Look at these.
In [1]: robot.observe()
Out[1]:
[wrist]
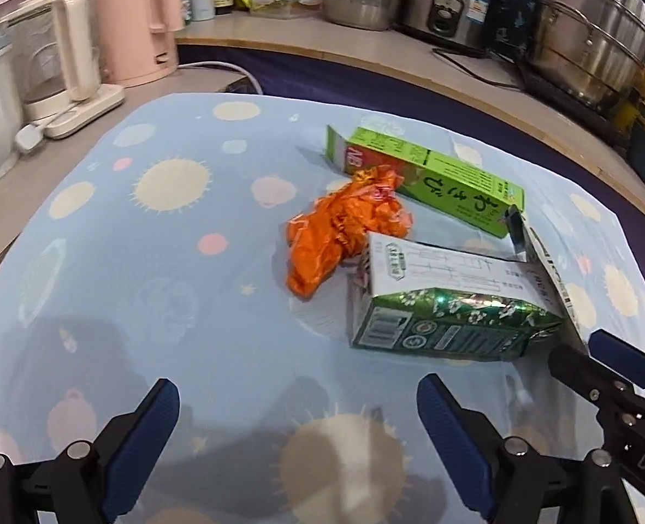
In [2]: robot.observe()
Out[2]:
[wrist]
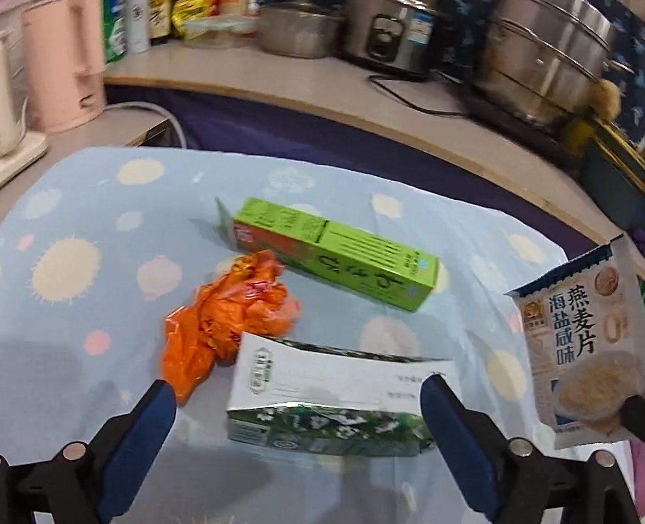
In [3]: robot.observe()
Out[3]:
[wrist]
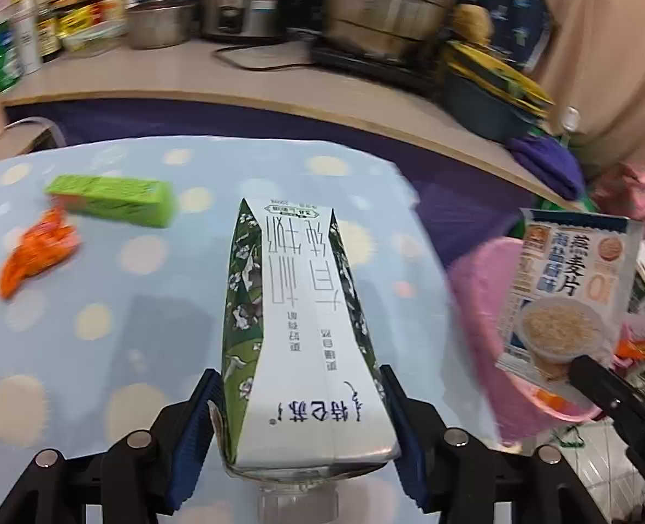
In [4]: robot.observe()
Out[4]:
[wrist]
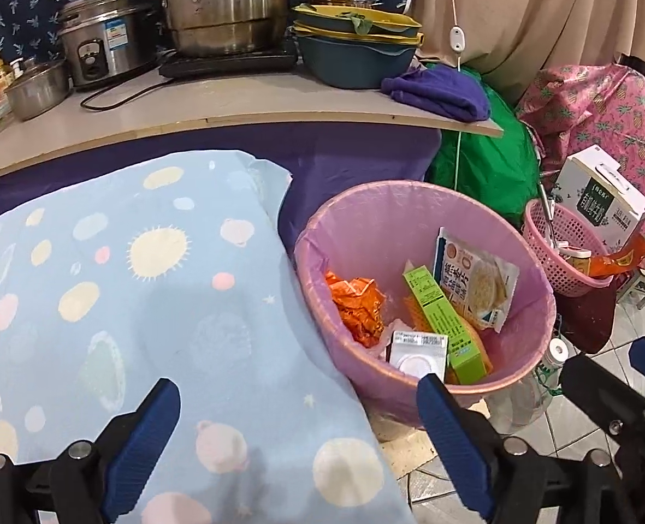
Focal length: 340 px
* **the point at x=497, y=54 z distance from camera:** 755mm
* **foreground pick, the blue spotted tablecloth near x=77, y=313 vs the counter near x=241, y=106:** the blue spotted tablecloth
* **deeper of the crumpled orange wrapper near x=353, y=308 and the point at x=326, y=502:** the crumpled orange wrapper near x=353, y=308
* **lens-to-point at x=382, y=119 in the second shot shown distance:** 449mm
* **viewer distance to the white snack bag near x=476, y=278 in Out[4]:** 336mm
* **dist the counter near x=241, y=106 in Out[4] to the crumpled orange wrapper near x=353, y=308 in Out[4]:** 352mm
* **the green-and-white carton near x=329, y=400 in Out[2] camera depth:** 143mm
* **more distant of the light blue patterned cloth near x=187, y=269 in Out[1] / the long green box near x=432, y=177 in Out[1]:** the long green box
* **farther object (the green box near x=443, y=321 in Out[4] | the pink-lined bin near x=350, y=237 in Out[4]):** the pink-lined bin
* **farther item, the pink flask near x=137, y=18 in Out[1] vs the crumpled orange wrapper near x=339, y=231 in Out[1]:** the pink flask
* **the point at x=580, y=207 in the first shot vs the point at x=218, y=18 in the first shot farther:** the point at x=218, y=18 in the first shot
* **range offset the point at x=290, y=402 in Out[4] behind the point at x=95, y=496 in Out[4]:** 173mm
